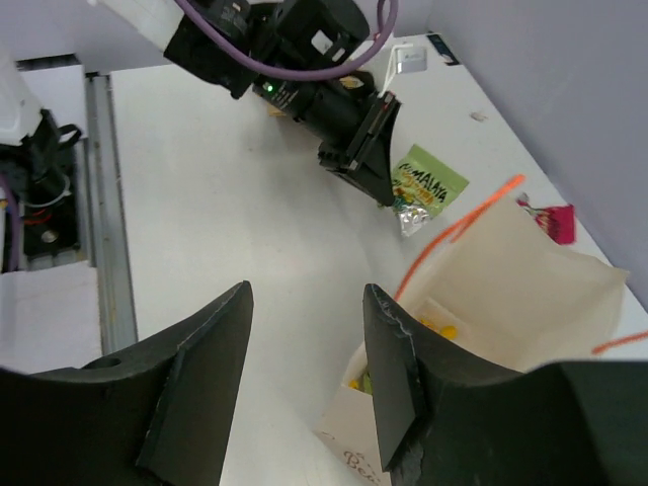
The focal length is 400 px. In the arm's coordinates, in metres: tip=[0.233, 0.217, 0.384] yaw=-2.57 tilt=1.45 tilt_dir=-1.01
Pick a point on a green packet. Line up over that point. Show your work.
Green packet: at (426, 184)
Spot straight below the gripper: (281, 431)
Gap right in the picture ≈ 0.156 m
Gap up in the picture ≈ 0.263 m
Picture right, in the arm's axes = (cos(yaw), sin(yaw)) = (cos(-2.57), sin(-2.57)) = (-0.841, -0.541)
Picture up, in the arm's axes = (-sin(yaw), cos(yaw)) = (0.541, -0.841)
Move = gap right × picture right + gap up × picture up = 0.156 × (-0.841, -0.541) + 0.263 × (0.541, -0.841) = (0.011, -0.306) m
Target = tip + move = (0.233, 0.217) + (0.011, -0.306) = (0.244, -0.089) m
Length of the move = √(0.011² + (-0.306)²) = 0.306 m
Lined up before the move (within 0.02 m)? 0.306 ≥ 0.02, so no
